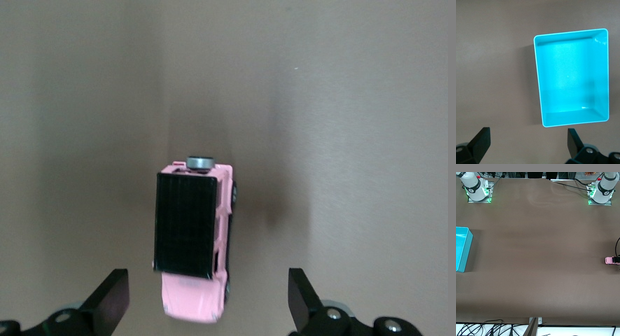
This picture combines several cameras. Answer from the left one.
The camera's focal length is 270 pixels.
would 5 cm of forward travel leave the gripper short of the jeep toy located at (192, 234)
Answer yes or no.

no

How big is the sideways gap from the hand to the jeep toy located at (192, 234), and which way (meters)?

left 0.012 m

